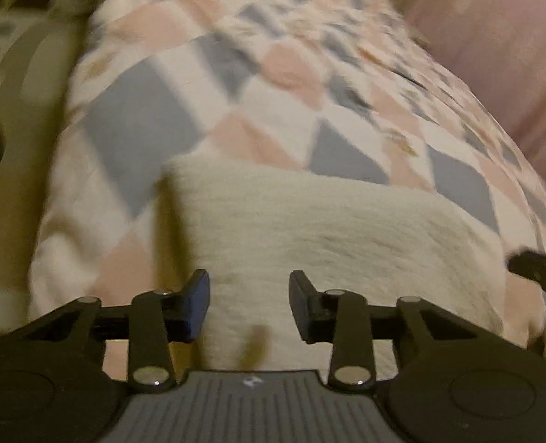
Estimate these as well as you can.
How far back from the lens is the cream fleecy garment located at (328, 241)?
Approx. 24.9 cm.

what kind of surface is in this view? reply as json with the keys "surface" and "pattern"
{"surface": "fabric, like a bed cover or sheet", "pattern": "geometric patches"}

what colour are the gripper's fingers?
the gripper's fingers are black.

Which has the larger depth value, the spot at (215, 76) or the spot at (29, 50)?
The spot at (29, 50).

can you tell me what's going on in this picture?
a dark gripper is reaching over a soft, cream piece of fabric lying on a patterned cloth in white, grey and pinkish tan.

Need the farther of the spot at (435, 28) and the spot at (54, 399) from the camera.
The spot at (435, 28).

